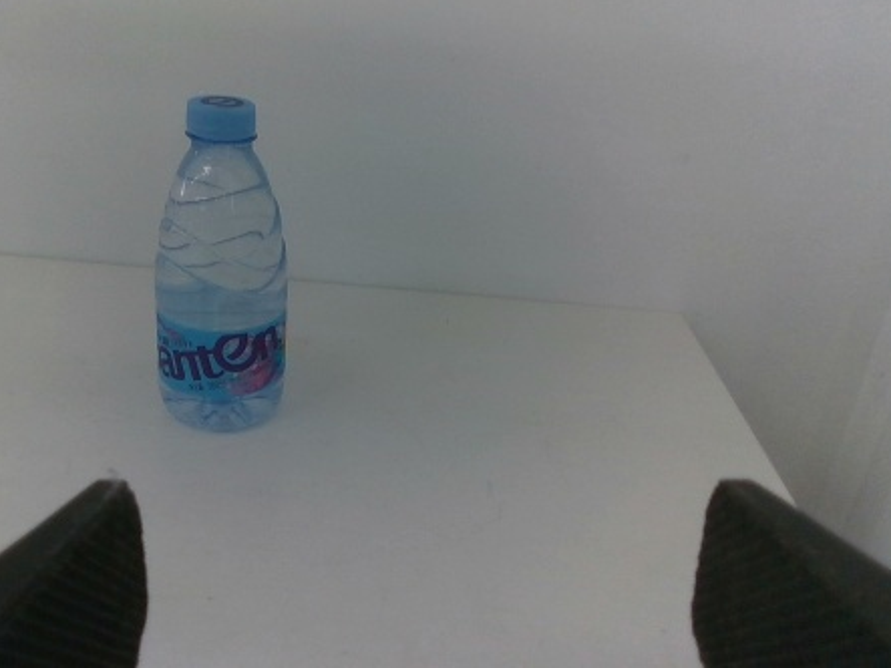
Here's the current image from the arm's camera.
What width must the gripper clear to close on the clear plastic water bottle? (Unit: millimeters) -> 64
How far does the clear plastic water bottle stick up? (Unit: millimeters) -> 162
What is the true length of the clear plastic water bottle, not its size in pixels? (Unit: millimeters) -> 166
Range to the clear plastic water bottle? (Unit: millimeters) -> 428
